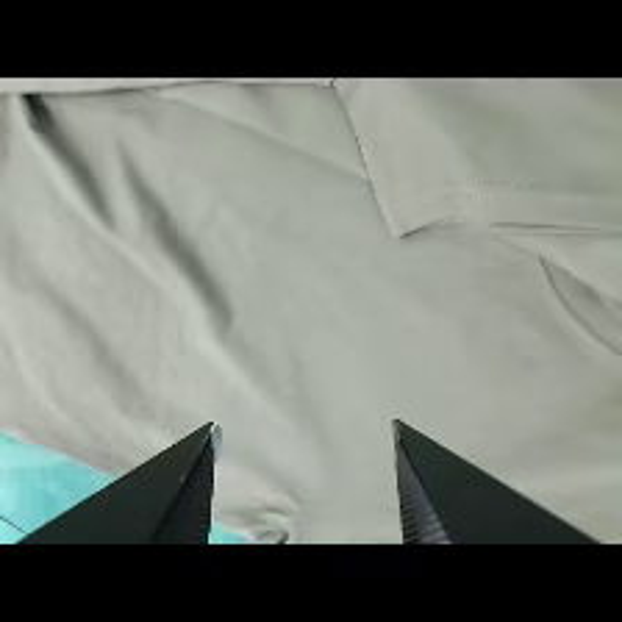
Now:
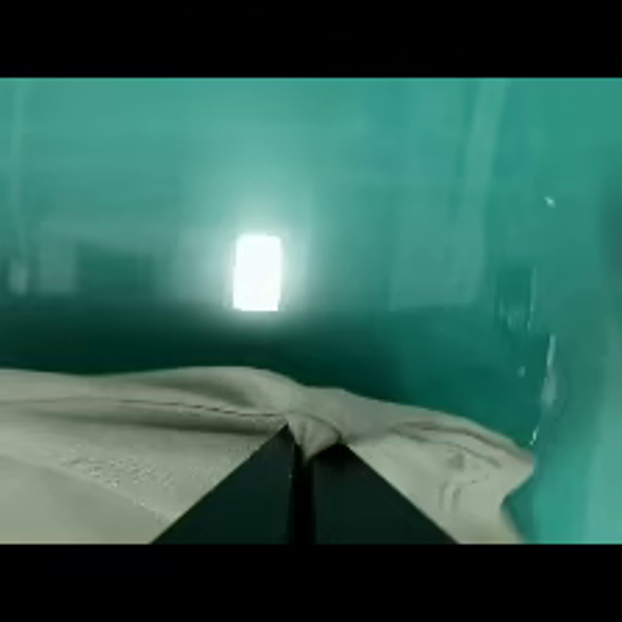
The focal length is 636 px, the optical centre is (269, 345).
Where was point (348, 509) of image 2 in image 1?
on the gripper
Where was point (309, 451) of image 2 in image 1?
on the gripper
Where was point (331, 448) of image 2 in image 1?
on the gripper
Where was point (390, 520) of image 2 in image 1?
on the gripper
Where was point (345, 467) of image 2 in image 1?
on the gripper
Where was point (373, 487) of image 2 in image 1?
on the gripper
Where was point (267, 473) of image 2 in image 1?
on the gripper
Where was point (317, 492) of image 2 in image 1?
on the gripper
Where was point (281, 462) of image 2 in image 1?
on the gripper
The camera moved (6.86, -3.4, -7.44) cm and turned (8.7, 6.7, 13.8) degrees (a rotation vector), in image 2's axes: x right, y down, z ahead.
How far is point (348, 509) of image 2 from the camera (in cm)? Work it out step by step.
Same point in image 1: it moves with the camera, so can't triangulate
Depth by eye ≈ 11.5 cm
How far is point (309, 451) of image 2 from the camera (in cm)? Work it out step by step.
Same point in image 1: it moves with the camera, so can't triangulate
Depth by eye ≈ 14.8 cm
